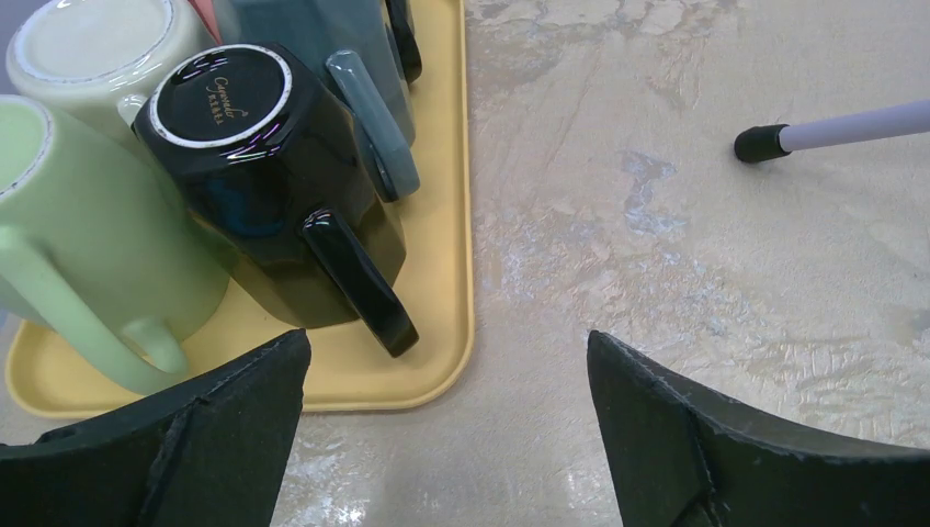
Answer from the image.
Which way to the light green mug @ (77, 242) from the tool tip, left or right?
left

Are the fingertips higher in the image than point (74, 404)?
yes

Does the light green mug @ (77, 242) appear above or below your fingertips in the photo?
above

